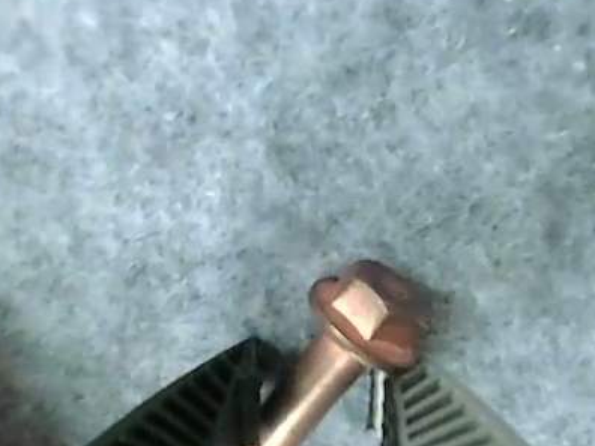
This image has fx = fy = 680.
camera range to point (176, 256) (cm) = 10.9
camera range to point (274, 146) (cm) = 10.3
camera range to point (534, 183) (cm) = 11.2
camera range to point (89, 380) (cm) = 11.6
camera range to point (335, 263) (cm) = 11.3
camera range to point (56, 41) (cm) = 9.3
distance camera to point (299, 35) (cm) = 9.7
